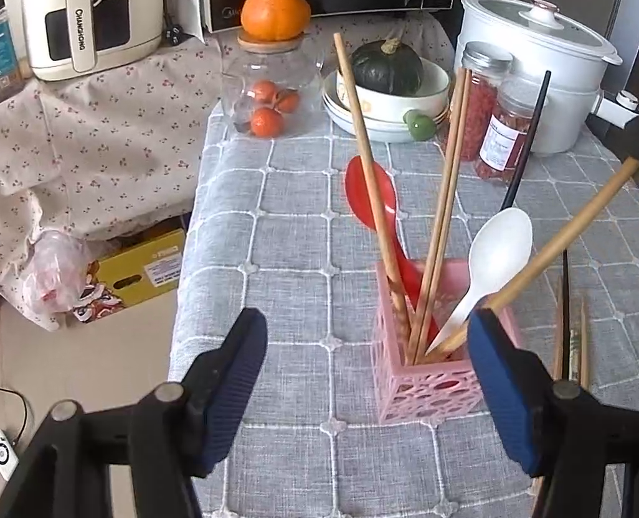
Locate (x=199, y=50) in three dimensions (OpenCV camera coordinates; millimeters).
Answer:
(-187, -301, 488)

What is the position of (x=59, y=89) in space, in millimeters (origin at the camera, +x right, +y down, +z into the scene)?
(-387, -227, 421)

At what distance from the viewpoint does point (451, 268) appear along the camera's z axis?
0.227m

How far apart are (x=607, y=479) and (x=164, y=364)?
637 mm

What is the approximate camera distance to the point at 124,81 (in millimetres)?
462

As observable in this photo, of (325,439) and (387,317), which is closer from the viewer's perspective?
(387,317)

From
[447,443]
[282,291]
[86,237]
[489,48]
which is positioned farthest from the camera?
[86,237]

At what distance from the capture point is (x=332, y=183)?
418 millimetres

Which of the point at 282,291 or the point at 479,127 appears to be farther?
the point at 479,127

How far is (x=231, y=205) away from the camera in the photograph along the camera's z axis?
0.389 m

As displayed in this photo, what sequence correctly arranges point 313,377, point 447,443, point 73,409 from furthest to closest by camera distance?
point 313,377, point 447,443, point 73,409

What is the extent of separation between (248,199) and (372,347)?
20.2 centimetres

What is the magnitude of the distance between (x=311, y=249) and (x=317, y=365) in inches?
4.54

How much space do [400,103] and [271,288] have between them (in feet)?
0.842

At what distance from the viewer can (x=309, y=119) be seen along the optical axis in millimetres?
499

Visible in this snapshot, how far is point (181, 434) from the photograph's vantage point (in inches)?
2.90

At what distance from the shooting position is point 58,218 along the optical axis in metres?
0.498

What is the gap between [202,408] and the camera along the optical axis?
7.7 centimetres

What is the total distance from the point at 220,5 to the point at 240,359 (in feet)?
1.610

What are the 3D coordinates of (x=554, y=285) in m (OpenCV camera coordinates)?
(0.230, 0.031, 0.327)

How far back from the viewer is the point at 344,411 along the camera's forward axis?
261mm

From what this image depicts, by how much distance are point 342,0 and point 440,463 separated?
60.4 cm

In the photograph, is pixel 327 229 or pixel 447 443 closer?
pixel 447 443
